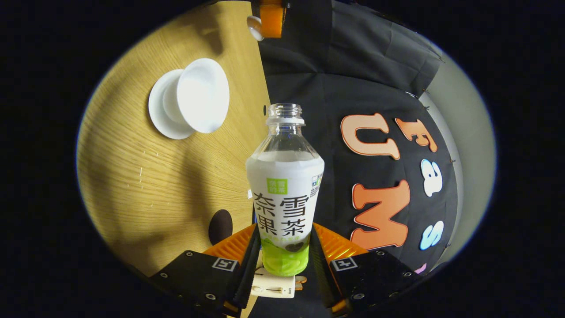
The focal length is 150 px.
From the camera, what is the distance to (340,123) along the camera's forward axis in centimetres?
59.1

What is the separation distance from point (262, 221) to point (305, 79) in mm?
771

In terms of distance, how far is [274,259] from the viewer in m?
0.106

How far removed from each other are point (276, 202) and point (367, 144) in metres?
0.601

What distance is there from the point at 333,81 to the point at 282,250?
809 mm

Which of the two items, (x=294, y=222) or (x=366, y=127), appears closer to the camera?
(x=294, y=222)

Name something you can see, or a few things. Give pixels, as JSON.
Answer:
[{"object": "water bottle", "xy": [284, 194]}]

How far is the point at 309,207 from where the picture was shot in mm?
97

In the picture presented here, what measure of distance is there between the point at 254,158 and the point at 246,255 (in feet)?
0.260

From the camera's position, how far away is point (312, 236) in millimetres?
111

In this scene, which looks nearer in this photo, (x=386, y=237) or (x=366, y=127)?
(x=386, y=237)

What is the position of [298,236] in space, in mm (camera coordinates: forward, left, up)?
(101, -12, -69)

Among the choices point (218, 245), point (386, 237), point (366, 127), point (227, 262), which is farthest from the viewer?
point (366, 127)

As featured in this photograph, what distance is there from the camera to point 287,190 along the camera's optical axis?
8.4cm

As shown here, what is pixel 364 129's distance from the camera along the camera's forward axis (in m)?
0.564

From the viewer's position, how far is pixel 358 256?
6.2cm

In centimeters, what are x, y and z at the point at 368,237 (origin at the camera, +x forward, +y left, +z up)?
(38.8, -31.8, -32.0)

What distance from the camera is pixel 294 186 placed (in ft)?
0.275
